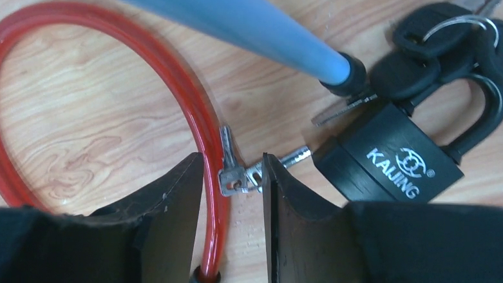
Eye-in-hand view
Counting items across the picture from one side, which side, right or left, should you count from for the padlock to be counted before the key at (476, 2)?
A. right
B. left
B
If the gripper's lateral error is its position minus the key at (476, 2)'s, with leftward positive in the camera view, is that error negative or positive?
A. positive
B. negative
A
